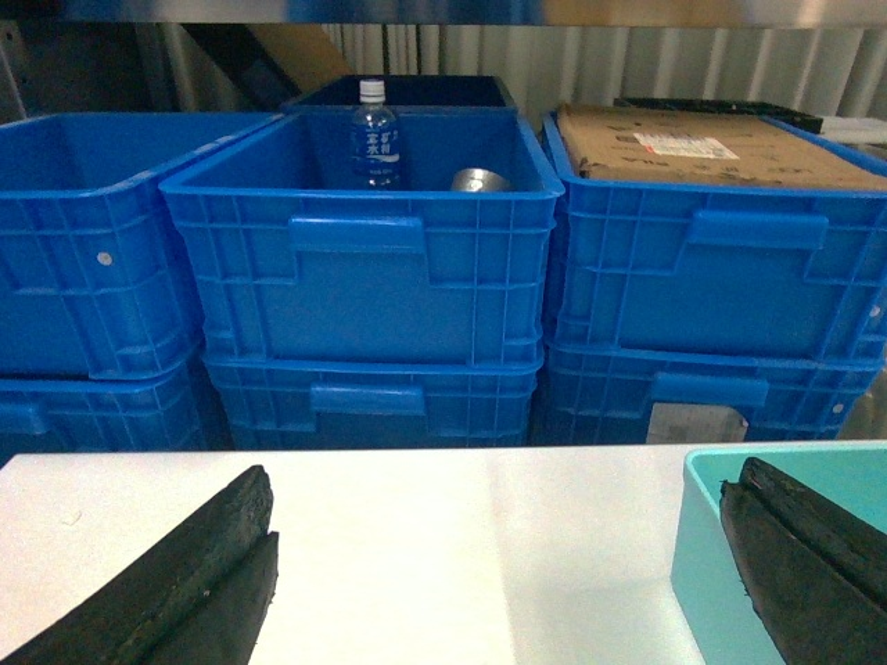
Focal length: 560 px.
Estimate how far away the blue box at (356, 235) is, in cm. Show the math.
Physical span: about 28.9 cm
Edges: (181, 231), (546, 240)
Apparent span = sqrt((546 - 181)^2 + (240 - 231)^2) = 365 px
Distance = focal length * physical span / apparent span = 560 * 28.9 / 365 = 44.3 cm
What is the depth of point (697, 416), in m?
0.565
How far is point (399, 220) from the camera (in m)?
0.422
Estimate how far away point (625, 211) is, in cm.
46.5
